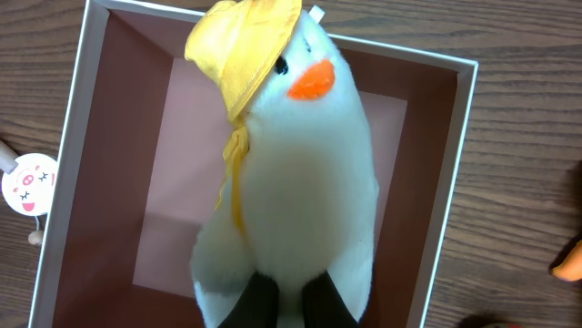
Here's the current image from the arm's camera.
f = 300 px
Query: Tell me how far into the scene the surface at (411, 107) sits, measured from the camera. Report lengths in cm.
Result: Roughly 21.7 centimeters
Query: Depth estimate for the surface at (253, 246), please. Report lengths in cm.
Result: Roughly 8.4 centimeters
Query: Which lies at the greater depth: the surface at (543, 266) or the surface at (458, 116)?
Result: The surface at (543, 266)
